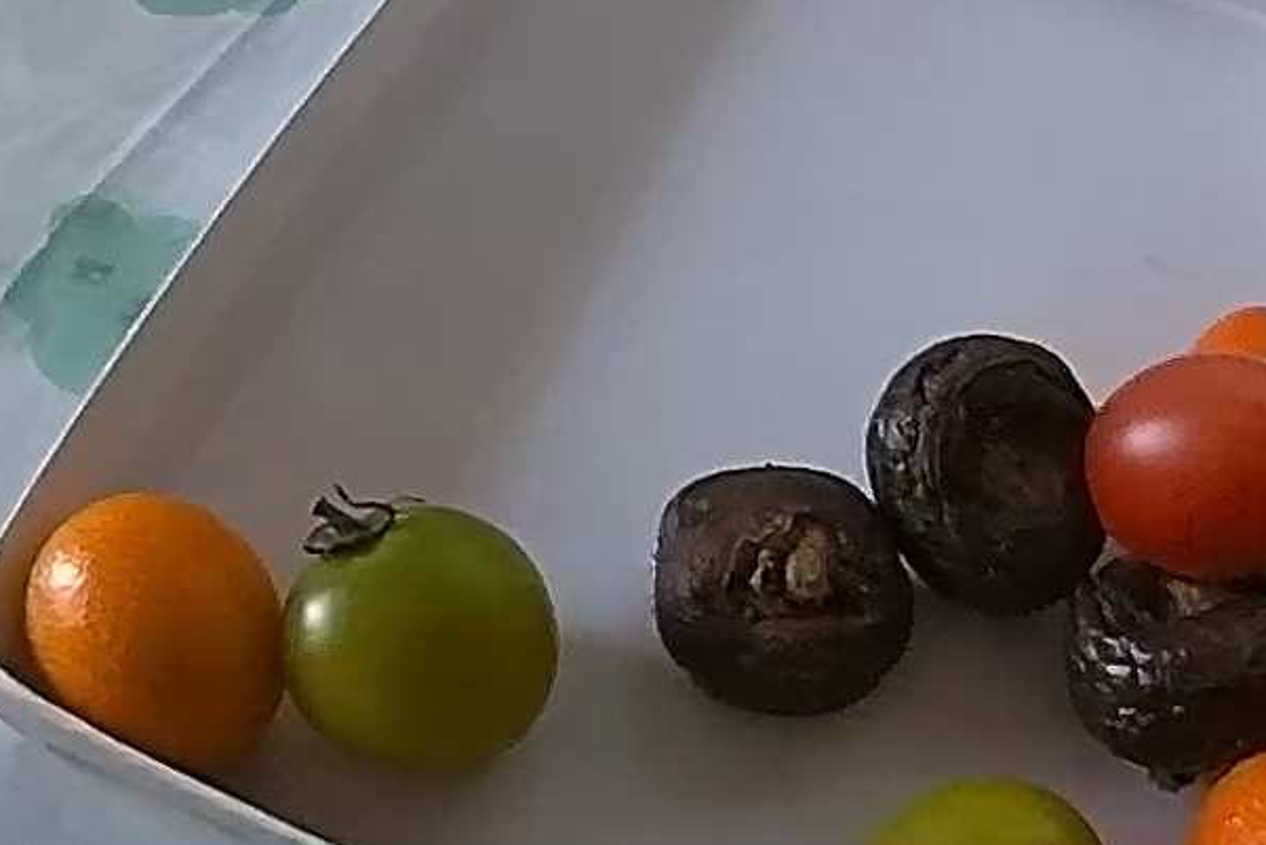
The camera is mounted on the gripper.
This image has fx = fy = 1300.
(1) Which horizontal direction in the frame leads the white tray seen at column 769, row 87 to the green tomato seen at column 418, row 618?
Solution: Left
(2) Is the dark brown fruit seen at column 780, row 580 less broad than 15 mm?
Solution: No
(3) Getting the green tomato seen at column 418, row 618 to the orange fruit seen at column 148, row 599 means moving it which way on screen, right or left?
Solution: Left
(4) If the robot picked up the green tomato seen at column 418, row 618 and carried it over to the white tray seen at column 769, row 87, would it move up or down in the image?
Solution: Up
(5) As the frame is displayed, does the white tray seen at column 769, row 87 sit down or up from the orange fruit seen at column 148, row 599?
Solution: Up
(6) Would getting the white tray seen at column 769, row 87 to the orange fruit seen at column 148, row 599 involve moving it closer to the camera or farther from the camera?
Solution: Closer
